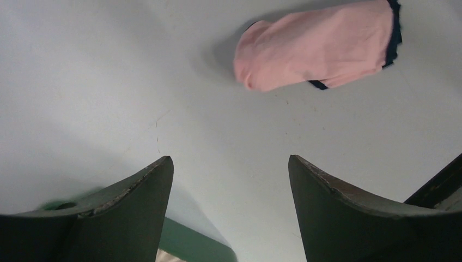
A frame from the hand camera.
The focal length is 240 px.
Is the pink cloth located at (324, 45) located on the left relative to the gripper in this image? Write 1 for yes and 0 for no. 0
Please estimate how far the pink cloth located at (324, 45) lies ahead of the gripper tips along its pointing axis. Roughly 7.1 in.
